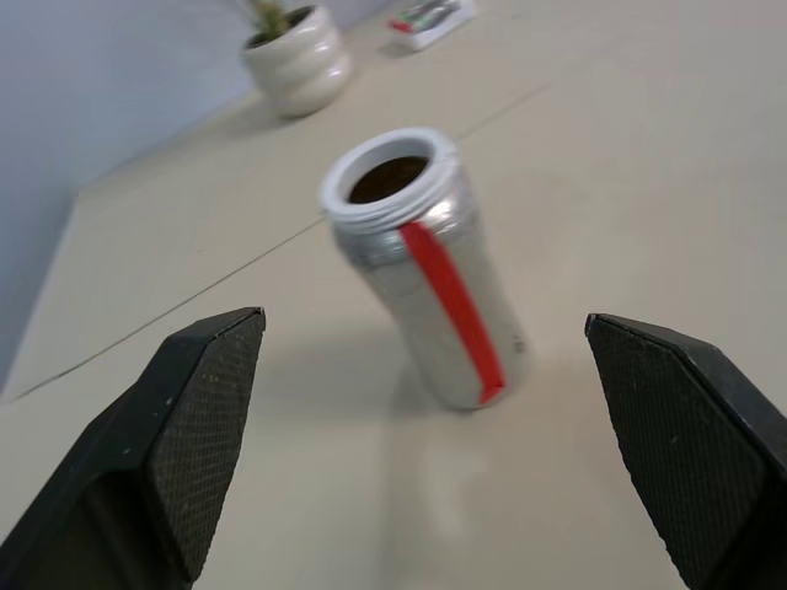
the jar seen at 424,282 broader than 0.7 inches yes
